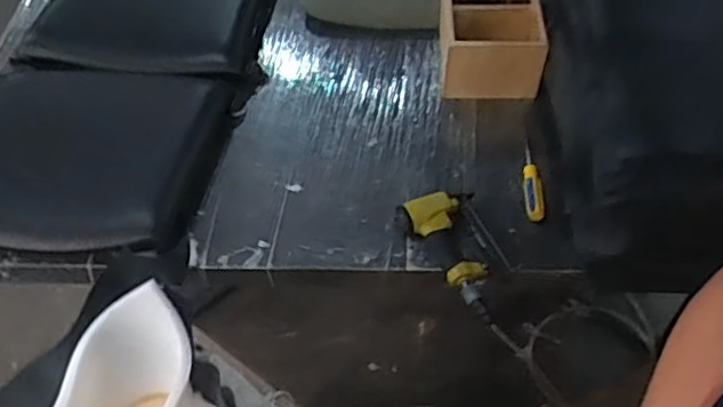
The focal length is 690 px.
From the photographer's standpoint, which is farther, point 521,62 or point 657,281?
point 521,62

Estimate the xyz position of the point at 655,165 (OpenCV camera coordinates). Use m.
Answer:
(0.413, -0.054, 0.966)

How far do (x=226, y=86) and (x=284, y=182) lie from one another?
0.27m

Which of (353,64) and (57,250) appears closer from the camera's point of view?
(57,250)

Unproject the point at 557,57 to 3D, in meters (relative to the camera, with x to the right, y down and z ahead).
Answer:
(0.378, -0.280, 1.322)

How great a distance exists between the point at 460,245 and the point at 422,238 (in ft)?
0.22

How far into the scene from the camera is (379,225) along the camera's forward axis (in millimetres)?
1221

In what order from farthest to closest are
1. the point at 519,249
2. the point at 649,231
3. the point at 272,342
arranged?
the point at 272,342, the point at 519,249, the point at 649,231

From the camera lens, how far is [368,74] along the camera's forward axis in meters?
1.48

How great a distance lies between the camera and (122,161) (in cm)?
129.1

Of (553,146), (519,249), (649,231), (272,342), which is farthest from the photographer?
(272,342)

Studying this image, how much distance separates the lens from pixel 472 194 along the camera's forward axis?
1.22 meters

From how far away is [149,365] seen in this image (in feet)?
2.15

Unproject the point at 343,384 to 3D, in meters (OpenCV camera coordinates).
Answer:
(-0.051, 0.508, 1.939)

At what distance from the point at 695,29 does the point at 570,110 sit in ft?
0.98

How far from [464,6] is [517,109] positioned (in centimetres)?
23.8

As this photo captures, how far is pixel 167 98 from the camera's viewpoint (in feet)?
4.60

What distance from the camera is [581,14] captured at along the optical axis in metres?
1.26

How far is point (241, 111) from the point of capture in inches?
55.60

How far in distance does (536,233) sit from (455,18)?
48.1 cm

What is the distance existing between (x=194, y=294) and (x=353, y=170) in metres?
0.79

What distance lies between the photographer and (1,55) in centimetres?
154.8

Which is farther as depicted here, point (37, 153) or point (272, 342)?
point (272, 342)
